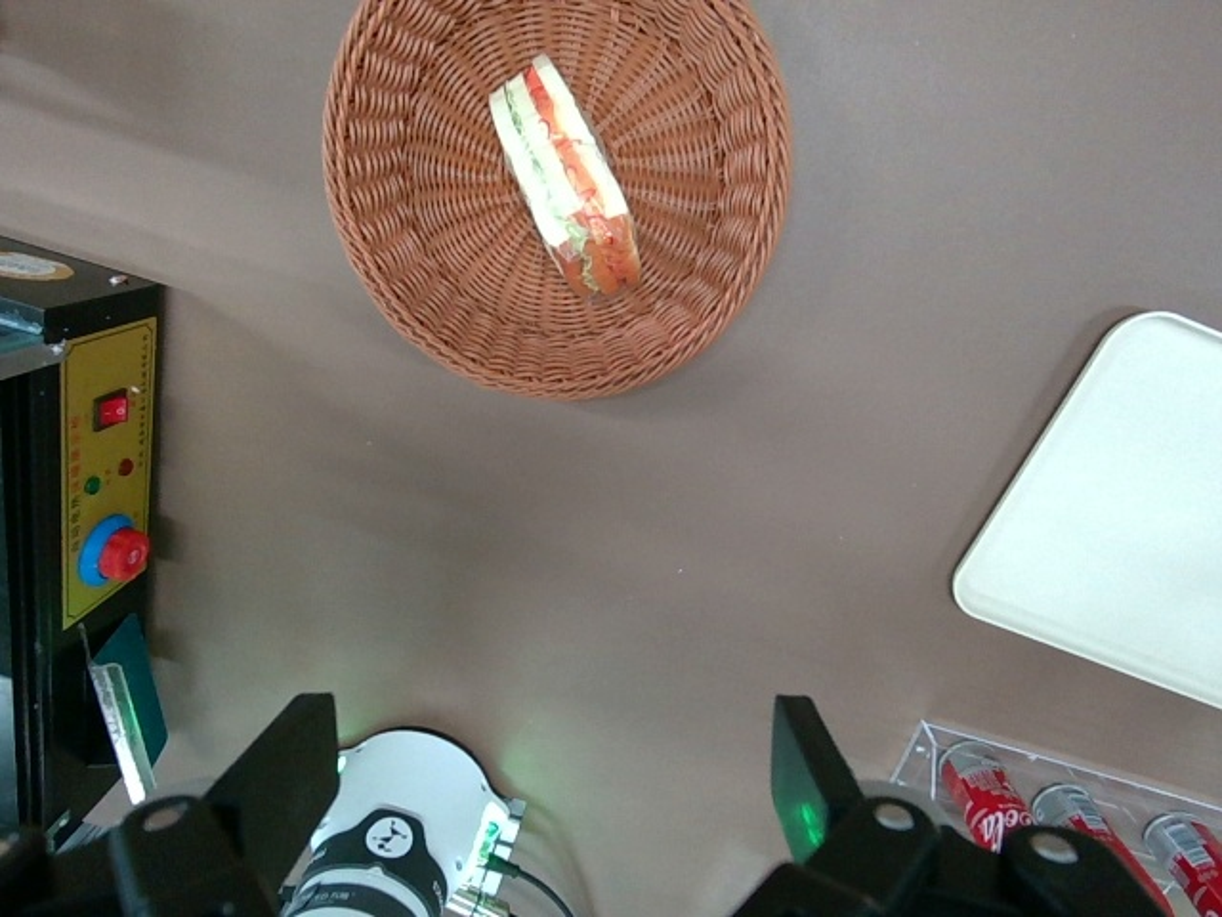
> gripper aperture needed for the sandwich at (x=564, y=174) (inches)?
1.9 inches
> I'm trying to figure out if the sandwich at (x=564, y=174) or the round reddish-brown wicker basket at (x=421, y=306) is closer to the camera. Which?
The sandwich
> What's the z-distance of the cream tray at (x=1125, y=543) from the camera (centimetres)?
57.8 centimetres
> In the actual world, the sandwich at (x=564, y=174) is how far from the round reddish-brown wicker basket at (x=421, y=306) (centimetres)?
15.6 centimetres
